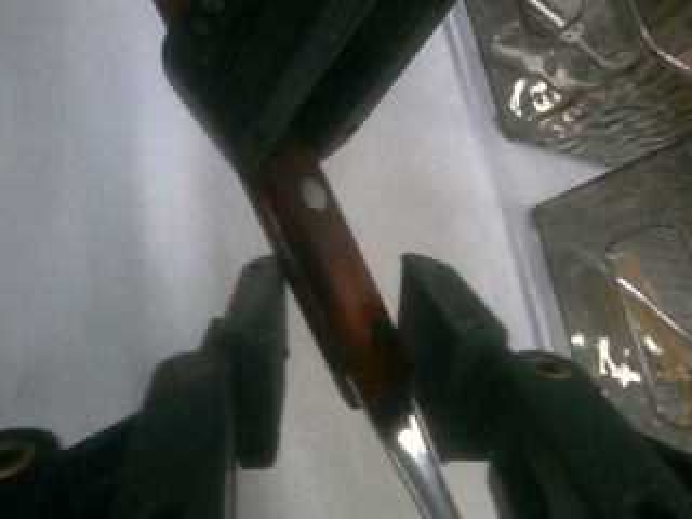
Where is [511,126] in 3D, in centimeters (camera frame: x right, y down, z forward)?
(9.1, -7.4, 26.9)

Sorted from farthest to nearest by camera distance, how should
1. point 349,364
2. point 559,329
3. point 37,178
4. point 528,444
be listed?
point 559,329
point 37,178
point 349,364
point 528,444

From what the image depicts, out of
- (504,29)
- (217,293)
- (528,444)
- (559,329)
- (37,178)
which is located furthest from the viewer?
(504,29)

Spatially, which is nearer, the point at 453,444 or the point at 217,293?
the point at 453,444

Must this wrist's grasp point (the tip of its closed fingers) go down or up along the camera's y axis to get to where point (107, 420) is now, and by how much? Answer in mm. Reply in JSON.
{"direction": "down", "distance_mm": 32}

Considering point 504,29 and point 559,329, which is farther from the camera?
point 504,29

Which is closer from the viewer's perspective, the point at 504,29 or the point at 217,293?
the point at 217,293

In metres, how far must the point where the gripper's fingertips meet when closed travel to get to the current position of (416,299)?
0.032

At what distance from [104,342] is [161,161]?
57mm

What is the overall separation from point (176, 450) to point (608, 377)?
0.224 m

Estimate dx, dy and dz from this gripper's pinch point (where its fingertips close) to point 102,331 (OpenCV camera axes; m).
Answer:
(-0.060, 0.012, 0.001)

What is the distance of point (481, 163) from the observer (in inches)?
9.81

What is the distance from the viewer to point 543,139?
28.2cm

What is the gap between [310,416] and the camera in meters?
0.143

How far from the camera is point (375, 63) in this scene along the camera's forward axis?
0.078 m

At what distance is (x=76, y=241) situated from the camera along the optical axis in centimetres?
11.6

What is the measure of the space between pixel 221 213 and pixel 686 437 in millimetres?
202

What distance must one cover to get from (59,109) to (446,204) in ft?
0.521

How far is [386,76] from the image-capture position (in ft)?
0.266

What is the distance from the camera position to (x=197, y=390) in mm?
60

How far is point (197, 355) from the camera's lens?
0.066 metres

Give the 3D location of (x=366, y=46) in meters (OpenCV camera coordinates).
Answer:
(0.003, -0.035, 0.078)

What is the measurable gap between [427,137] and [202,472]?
20.3 cm

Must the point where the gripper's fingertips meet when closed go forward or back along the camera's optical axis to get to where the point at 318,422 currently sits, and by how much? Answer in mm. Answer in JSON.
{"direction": "forward", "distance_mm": 32}

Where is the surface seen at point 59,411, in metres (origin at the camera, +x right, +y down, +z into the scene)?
(-0.066, 0.035, 0.103)

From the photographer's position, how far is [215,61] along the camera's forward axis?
6.8 centimetres
